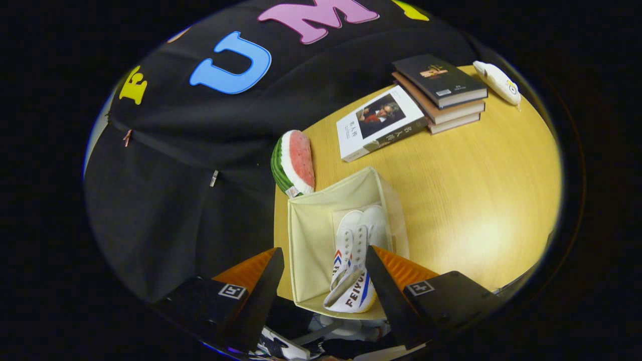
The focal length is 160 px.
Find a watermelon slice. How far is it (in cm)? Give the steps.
Location: (291, 162)
Edge pixels: (270, 166), (311, 161)
Span in the image = √((311 - 270)² + (166 - 161)²) = 41 px
Actual span ≈ 14.2 cm
Depth = focal length · actual span / span in the image = 160 · 14.2 / 41 = 55.4 cm
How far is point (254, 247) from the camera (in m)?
0.885
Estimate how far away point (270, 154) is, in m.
0.929
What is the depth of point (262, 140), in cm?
82.3
